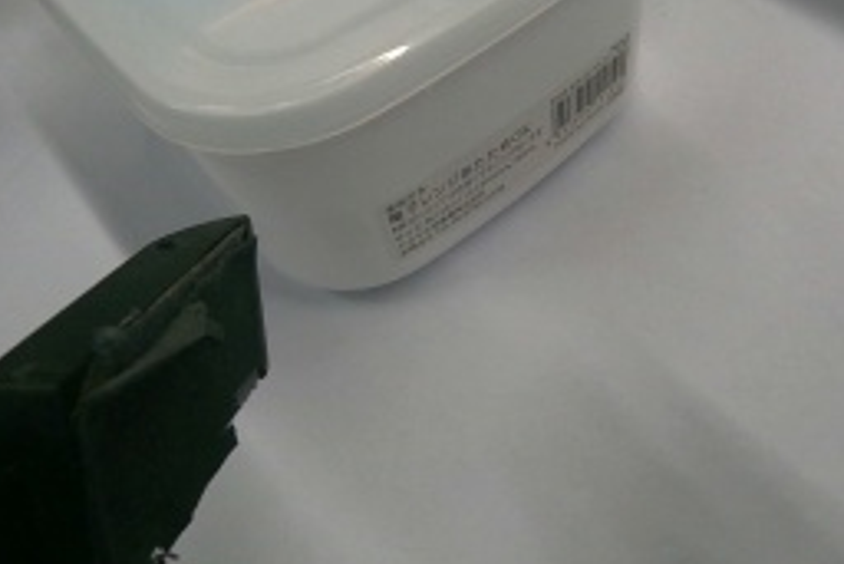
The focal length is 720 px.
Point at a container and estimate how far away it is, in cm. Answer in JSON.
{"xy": [443, 77], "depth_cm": 12.4}
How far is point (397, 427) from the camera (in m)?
0.14
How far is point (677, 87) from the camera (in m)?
0.19
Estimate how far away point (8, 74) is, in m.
0.22
